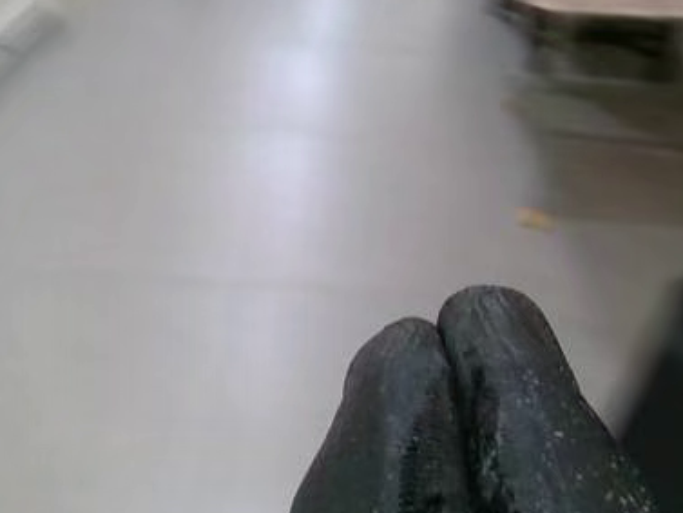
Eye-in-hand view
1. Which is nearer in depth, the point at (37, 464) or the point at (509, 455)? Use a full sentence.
Between the point at (37, 464) and the point at (509, 455), the lens is nearest to the point at (509, 455).
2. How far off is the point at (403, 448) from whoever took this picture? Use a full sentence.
From the viewpoint of this photo, the point at (403, 448) is 6.9 centimeters away.
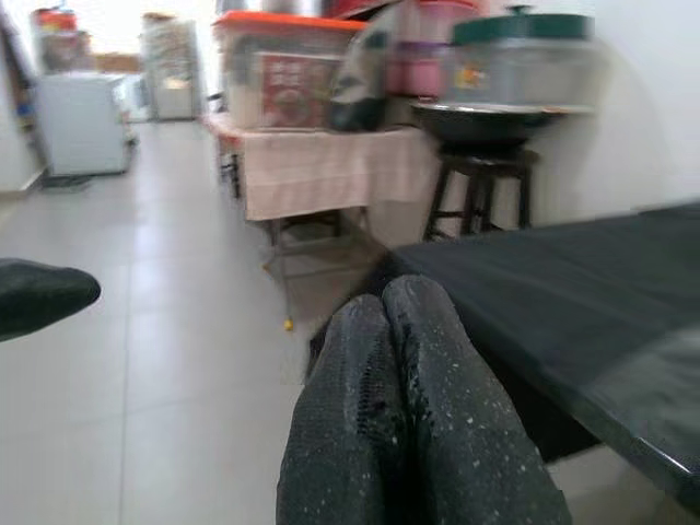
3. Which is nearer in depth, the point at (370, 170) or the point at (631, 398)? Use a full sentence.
Between the point at (370, 170) and the point at (631, 398), the lens is nearest to the point at (631, 398).
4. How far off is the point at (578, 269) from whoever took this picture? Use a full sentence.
From the viewpoint of this photo, the point at (578, 269) is 42.3 centimeters away.
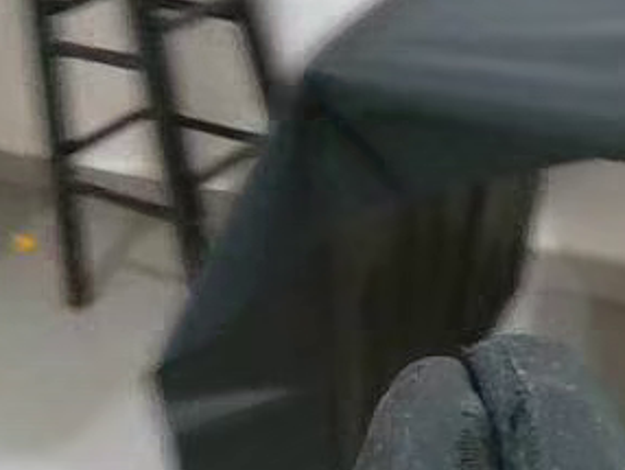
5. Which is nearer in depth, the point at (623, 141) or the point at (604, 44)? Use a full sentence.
Between the point at (623, 141) and the point at (604, 44), the lens is nearest to the point at (623, 141).
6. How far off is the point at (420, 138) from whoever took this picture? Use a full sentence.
From the viewpoint of this photo, the point at (420, 138) is 38.7 centimeters away.
